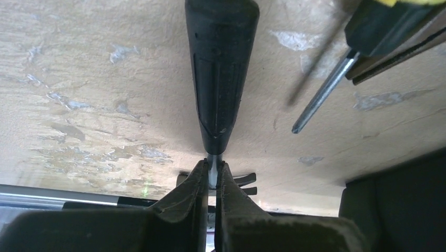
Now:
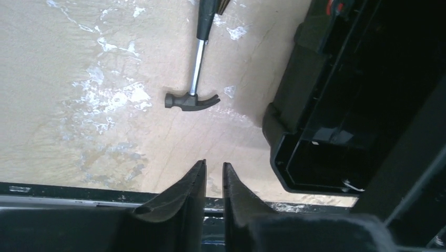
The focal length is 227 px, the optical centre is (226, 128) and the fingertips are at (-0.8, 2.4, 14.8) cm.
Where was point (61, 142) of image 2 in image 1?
[56, 173]
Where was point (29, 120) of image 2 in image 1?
[3, 158]
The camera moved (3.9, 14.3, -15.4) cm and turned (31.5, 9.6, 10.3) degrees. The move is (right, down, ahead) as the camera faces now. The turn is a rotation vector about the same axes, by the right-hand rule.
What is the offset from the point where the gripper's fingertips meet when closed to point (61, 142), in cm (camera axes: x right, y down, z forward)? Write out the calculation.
Same point in image 1: (56, 173)
Lens distortion: small
Without the rotation = (56, 173) rotated by (-31.5, -9.6, -10.3) degrees = (-82, 434)
Shift in y = 434 - 142 = 292 px
Pixels from centre = 434 - 128 = 306 px
Depth = (focal length * move down - pixels from centre * move ahead) / shift = (227 * 14.3 - 306 * (-15.4)) / 292 = (3246.1 - (-4712.4)) / 292 = 7958.5 / 292 = 27.3 cm
Right of the camera ~ -20.2 cm
Down from the camera ~ 1.8 cm
Offset = (right, down, depth) - fingertips = (-20.2, 1.8, 27.3) - (-0.8, 2.4, 14.8) = (-19.4, -0.6, 12.5) cm
Is that point where the fingertips would close? no
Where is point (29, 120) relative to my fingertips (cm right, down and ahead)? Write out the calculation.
Same point in image 1: (3, 158)
Lens distortion: small
Without the rotation = (3, 158) rotated by (-31.5, -9.6, -10.3) degrees = (-185, 432)
Shift in y = 432 - 120 = 312 px
Pixels from centre = 432 - 128 = 304 px
Depth = (focal length * move down - pixels from centre * move ahead) / shift = (227 * 14.3 - 304 * (-15.4)) / 312 = (3246.1 - (-4681.6)) / 312 = 7927.7 / 312 = 25.4 cm
Right of the camera ~ -22.4 cm
Down from the camera ~ -0.9 cm
Offset = (right, down, depth) - fingertips = (-22.4, -0.9, 25.4) - (-0.8, 2.4, 14.8) = (-21.6, -3.3, 10.6) cm
Is that point where the fingertips would close? no
